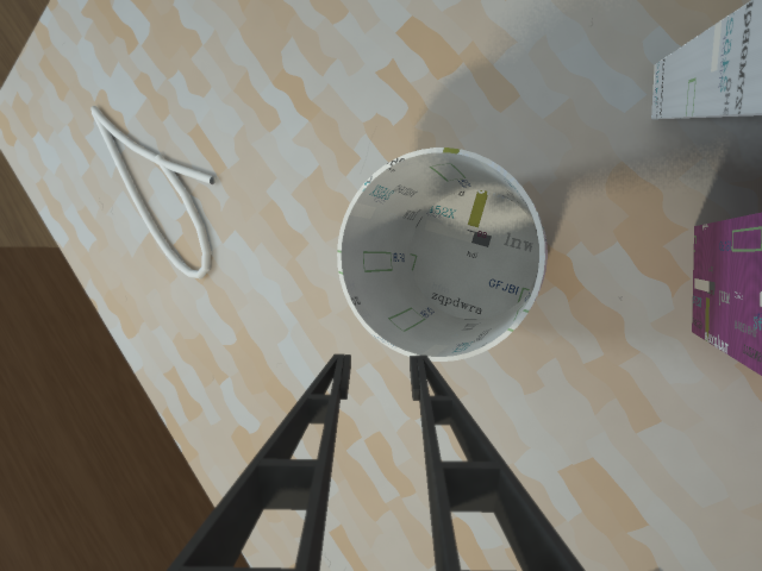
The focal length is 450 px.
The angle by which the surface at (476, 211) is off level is 0°.
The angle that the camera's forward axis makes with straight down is 23°.
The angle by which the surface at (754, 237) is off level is 90°.
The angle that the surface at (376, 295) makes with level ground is 89°.
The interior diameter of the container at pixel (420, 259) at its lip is 8 cm.
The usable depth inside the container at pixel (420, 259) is 8 cm.
